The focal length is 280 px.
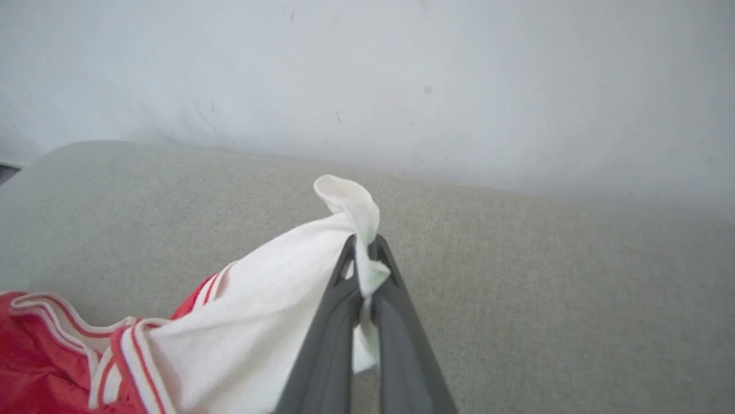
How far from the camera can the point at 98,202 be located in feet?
1.038

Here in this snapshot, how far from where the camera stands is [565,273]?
0.679ft

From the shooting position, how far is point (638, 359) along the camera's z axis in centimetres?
16.7

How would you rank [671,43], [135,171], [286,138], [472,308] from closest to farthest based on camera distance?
[472,308] < [671,43] < [135,171] < [286,138]

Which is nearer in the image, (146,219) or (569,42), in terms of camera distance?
(569,42)

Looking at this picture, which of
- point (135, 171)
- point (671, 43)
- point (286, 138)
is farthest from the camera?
point (286, 138)

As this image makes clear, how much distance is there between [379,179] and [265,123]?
265 mm

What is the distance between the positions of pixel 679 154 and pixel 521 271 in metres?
0.269

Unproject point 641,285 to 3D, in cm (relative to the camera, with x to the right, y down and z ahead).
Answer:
(20.2, 5.7, 19.7)

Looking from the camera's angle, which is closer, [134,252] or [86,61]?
[134,252]

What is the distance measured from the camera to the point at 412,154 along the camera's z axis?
416 millimetres

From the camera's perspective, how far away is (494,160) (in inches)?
14.97

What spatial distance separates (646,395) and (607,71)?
270 millimetres

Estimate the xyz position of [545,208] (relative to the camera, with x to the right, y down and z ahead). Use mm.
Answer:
(162, 1, 251)

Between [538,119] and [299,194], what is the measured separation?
27.9 centimetres

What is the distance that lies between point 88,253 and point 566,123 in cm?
51.3

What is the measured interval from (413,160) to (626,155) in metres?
0.254

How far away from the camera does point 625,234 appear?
228mm

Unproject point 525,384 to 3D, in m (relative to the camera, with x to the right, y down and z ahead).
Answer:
(0.095, 0.105, 0.164)

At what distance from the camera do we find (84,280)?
244mm

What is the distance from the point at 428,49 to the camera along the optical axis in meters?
0.296

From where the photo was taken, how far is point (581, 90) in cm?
28.0
